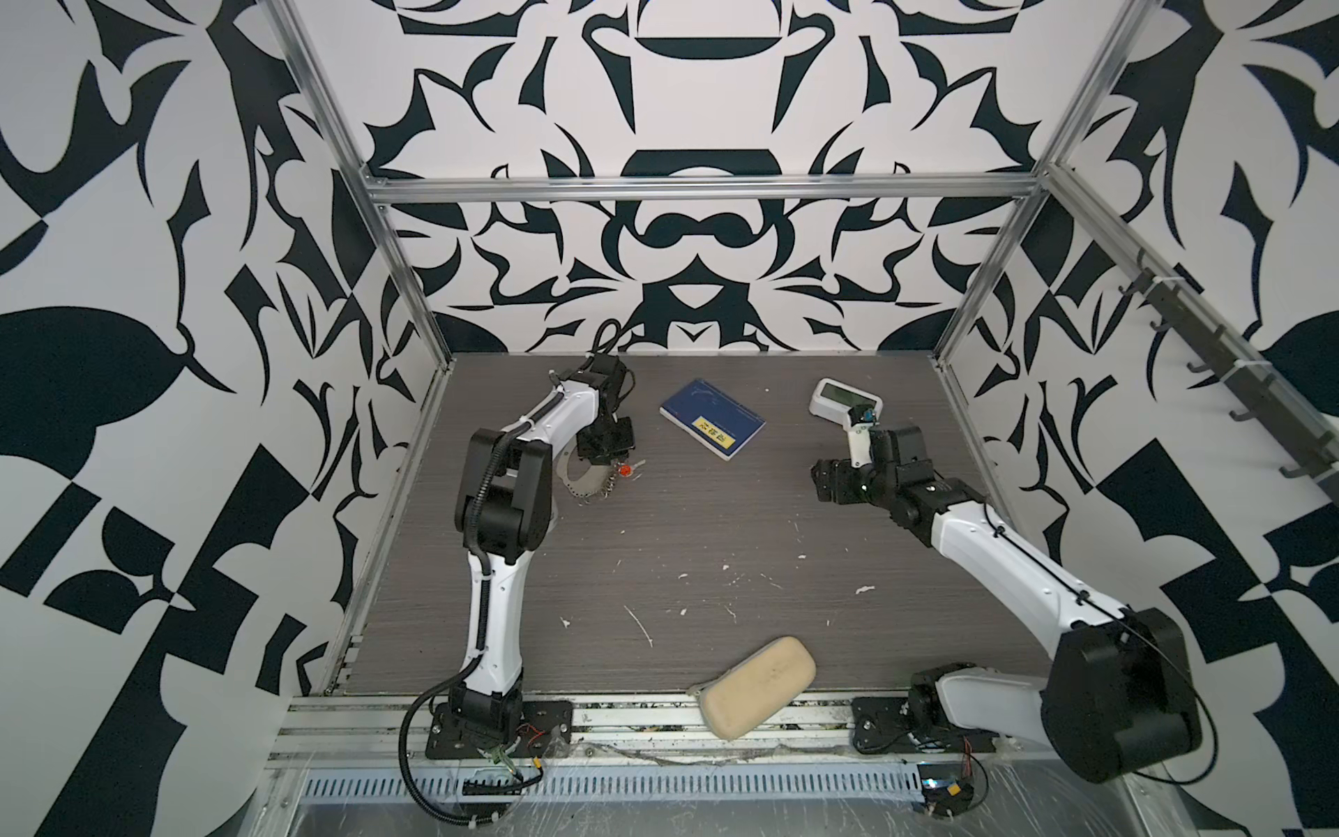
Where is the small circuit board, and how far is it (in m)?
(947, 789), 0.716 m
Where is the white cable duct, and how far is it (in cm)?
(800, 780), 71.9 cm
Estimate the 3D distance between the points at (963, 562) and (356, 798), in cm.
82.9
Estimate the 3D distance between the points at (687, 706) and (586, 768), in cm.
16.0
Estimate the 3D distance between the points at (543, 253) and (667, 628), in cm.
74.5
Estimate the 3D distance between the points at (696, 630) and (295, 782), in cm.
58.4
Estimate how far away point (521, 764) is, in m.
0.725
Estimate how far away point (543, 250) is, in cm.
106.3
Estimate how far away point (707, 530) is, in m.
0.957
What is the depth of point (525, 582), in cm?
65.4
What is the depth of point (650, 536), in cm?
95.0
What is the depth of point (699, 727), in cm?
76.8
